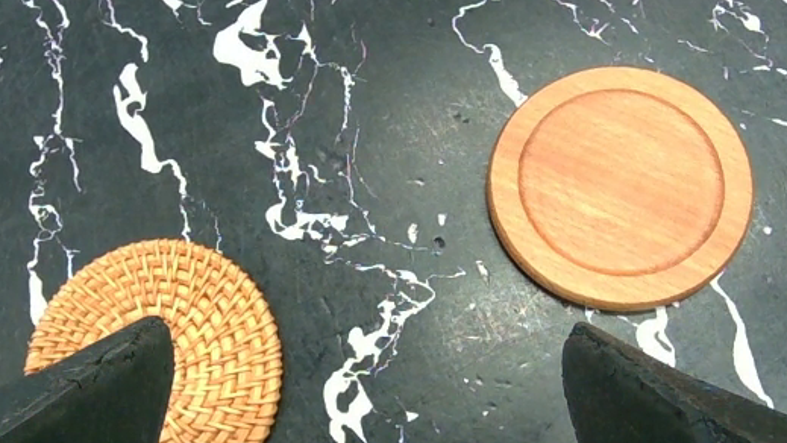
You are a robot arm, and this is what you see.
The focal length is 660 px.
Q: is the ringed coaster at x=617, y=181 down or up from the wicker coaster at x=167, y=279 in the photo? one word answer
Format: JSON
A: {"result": "up"}
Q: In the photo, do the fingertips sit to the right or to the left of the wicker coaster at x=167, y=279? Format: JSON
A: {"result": "right"}
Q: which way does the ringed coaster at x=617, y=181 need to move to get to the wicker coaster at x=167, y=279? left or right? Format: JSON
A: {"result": "left"}
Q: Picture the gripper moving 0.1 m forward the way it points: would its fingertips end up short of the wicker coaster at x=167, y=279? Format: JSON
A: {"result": false}
